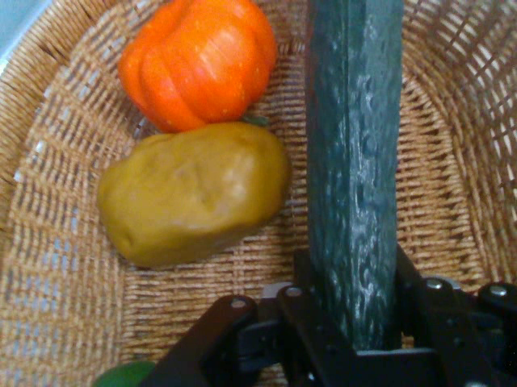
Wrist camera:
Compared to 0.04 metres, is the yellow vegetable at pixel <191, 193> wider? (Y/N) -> Y.
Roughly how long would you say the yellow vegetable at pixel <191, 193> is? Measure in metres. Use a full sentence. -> Judging from the image, the yellow vegetable at pixel <191, 193> is about 0.088 metres long.
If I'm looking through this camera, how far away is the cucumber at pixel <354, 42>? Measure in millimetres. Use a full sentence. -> The depth of the cucumber at pixel <354, 42> is 144 millimetres.
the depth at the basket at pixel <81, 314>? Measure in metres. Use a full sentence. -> The z-distance from the camera to the basket at pixel <81, 314> is 0.237 metres.
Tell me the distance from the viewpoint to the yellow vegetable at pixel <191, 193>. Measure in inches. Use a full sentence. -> Relative to the camera, the yellow vegetable at pixel <191, 193> sits at a depth of 8.3 inches.
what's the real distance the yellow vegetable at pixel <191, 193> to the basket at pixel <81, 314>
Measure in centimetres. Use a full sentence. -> As the crow flies, the yellow vegetable at pixel <191, 193> to the basket at pixel <81, 314> is 8.5 centimetres.
